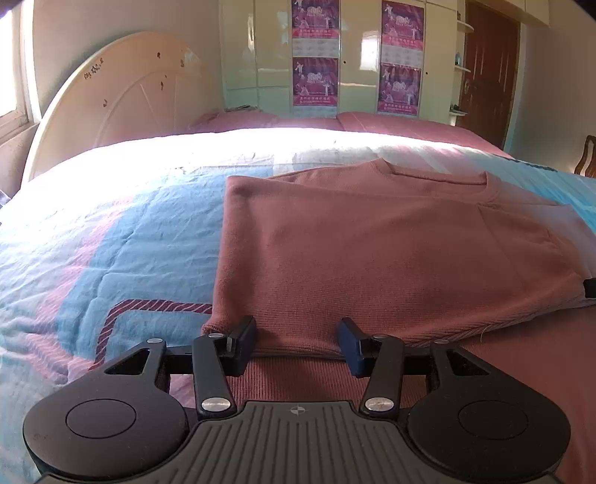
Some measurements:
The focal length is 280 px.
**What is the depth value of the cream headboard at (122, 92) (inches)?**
Roughly 29.5 inches.

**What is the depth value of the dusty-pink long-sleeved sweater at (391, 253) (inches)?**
Roughly 7.2 inches.

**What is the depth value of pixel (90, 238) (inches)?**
Roughly 8.9 inches.

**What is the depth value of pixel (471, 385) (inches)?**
Roughly 2.4 inches.

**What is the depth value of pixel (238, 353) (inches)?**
Roughly 3.8 inches.

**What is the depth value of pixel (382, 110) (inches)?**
Roughly 85.9 inches.

